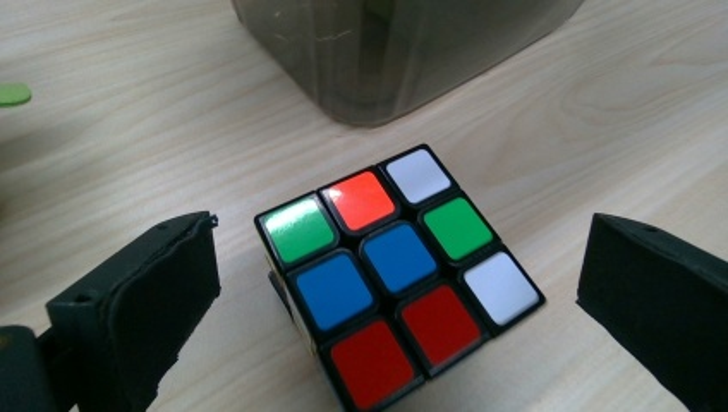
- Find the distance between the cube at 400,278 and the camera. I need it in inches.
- 3.7 in.
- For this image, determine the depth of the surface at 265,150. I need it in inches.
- Roughly 7.0 in.
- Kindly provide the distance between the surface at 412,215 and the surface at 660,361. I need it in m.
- Just about 0.060 m.
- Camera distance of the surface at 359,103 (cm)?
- I'd estimate 16.9 cm.
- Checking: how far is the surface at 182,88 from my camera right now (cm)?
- Close to 19.1 cm.
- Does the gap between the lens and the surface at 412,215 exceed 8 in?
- No.
